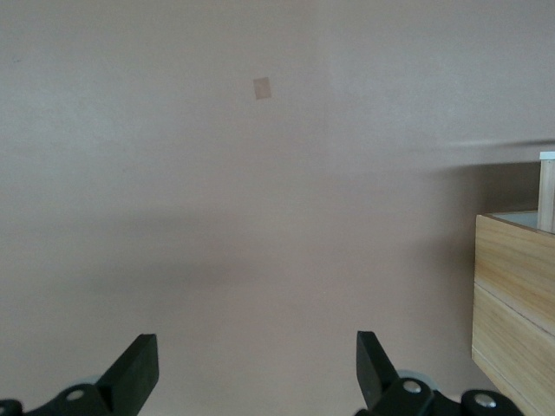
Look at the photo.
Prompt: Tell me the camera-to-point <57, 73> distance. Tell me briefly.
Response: Point <57, 73> sits about 19.8 in away.

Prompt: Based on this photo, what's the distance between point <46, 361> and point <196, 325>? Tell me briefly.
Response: 11.3 in

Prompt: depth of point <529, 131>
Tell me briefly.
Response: Roughly 20.0 in.

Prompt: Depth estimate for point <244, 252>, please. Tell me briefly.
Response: 21.8 in.

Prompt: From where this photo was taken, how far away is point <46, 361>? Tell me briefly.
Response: The camera is 23.7 in from point <46, 361>.

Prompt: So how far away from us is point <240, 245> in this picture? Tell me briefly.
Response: Close to 21.7 in.

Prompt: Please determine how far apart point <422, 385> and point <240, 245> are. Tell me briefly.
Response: That's roughly 18.2 in.

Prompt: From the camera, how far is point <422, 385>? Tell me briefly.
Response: Roughly 4.1 in.

